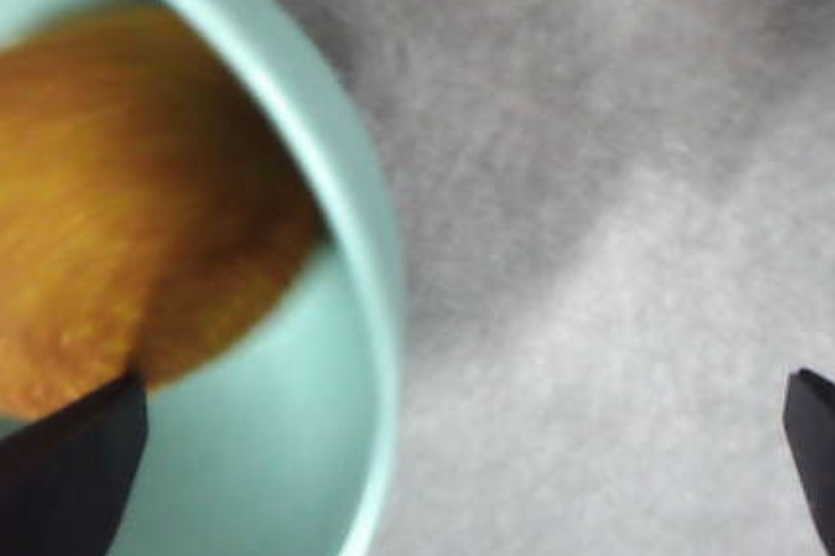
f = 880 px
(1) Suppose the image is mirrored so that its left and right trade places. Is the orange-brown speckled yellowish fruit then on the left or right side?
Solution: Right
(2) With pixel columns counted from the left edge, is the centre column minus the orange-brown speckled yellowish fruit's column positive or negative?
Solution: Positive
